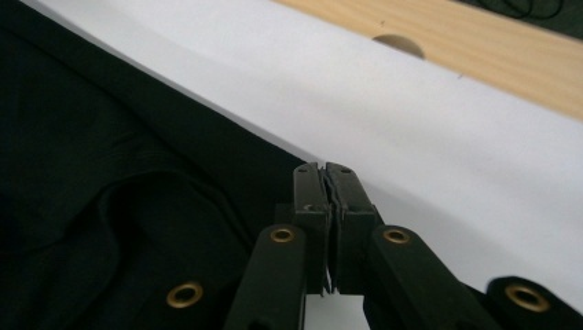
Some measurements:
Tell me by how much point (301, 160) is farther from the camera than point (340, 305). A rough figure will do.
3 centimetres
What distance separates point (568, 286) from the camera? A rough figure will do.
14 centimetres
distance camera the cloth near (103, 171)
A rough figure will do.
17 centimetres
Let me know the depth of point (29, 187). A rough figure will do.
18 centimetres
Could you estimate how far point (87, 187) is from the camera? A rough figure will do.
17 centimetres
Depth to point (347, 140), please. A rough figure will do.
18 centimetres
